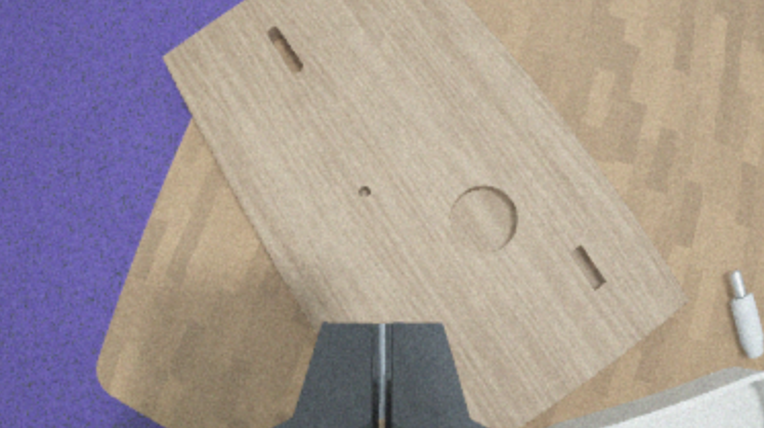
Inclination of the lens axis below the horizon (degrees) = 78
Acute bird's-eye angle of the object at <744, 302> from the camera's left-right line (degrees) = 75
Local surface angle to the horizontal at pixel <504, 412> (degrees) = 0
